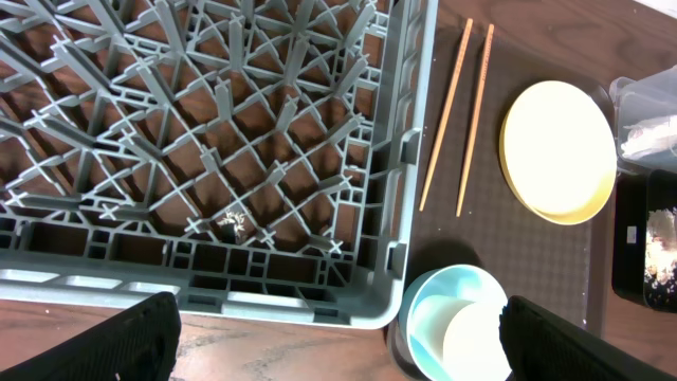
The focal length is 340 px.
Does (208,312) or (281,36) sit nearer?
(208,312)

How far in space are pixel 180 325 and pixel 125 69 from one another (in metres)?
0.305

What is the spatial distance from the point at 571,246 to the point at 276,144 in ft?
1.318

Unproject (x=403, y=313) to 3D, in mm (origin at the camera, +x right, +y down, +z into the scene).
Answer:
(64, 125, 350)

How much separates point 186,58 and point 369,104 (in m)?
0.189

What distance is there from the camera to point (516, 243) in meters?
0.425

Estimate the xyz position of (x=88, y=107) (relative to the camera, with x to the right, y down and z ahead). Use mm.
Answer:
(-225, -74, 302)

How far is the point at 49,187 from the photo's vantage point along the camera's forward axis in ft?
0.952

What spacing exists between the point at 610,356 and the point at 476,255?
1.202 feet

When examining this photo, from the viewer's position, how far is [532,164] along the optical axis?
43.7 cm

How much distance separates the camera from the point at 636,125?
1.575ft

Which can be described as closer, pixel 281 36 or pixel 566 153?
pixel 281 36

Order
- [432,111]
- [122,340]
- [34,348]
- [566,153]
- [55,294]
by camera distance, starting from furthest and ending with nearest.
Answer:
[566,153] > [432,111] > [34,348] > [55,294] > [122,340]

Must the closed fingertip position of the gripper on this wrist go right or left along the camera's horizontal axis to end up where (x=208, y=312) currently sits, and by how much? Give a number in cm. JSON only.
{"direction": "left", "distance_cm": 8.8}

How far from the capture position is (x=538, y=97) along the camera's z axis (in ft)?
1.441

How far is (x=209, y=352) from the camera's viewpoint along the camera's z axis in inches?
12.65

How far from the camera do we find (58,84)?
0.984ft

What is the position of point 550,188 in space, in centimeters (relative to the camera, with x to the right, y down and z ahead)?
(27.1, -0.3, 44.3)

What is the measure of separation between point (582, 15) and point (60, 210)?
2.221 feet

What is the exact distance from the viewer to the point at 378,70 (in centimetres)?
37.7

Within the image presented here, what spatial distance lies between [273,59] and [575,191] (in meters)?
0.417

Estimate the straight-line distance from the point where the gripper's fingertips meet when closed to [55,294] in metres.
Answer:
0.212

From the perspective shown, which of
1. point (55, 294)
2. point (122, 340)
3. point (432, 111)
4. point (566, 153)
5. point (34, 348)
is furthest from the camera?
point (566, 153)

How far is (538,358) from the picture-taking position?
7.9cm

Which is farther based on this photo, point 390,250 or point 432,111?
point 432,111

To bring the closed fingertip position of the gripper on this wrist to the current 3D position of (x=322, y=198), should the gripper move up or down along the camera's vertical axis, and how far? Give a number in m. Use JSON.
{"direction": "up", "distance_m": 0.026}

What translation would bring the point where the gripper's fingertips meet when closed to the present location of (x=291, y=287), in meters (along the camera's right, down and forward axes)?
(-0.047, 0.058, 0.234)
